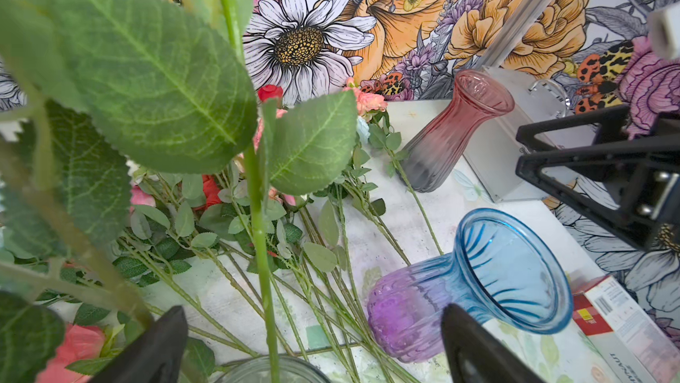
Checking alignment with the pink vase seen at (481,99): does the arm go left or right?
Right

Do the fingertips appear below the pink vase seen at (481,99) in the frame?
Yes

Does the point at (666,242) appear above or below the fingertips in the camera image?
Above

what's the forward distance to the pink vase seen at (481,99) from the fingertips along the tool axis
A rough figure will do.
36 centimetres

